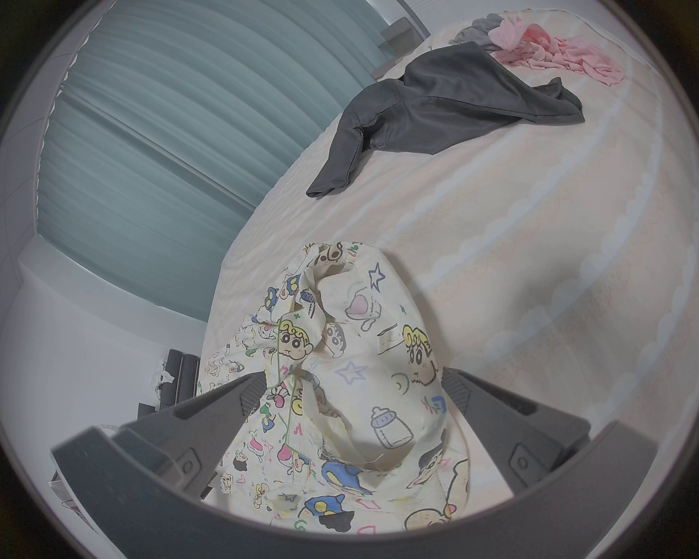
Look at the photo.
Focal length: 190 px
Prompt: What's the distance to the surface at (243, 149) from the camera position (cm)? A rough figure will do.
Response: 101 cm

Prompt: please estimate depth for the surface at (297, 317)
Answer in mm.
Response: 207 mm

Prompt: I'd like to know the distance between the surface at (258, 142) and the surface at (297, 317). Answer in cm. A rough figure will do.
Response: 136 cm

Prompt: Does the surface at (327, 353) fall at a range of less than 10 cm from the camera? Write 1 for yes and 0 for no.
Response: 0

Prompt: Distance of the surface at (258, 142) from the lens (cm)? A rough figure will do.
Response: 101 cm

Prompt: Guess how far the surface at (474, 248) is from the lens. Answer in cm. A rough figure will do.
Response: 14 cm

